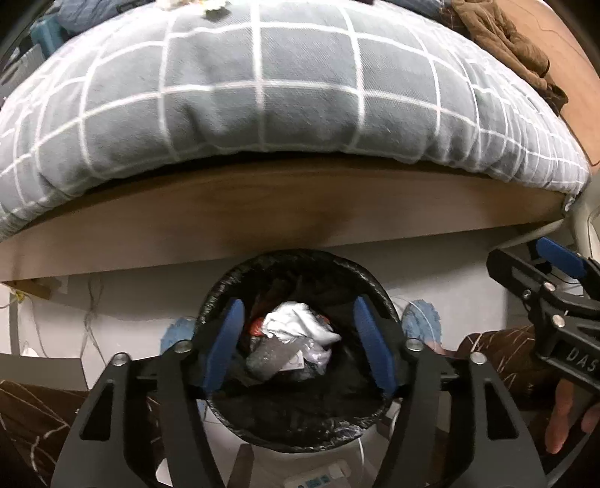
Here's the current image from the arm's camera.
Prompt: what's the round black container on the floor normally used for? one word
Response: trash

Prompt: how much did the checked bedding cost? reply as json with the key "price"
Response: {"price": "can't tell from the photo"}

Prompt: Is the bin located at <296, 345> nearer to the camera than the spot at pixel <203, 258>, or the other way round?
Response: spot at pixel <203, 258>

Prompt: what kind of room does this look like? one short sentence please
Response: it looks like a bedroom, with the side of a bed in view.

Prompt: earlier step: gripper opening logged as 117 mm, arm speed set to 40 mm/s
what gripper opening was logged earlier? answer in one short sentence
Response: the gripper opening was logged as 117 mm.

Prompt: Depth of the spot at pixel <131, 137> from the viewer? Give it in cm. No need to be exact. Leave out the unit.
Response: 8

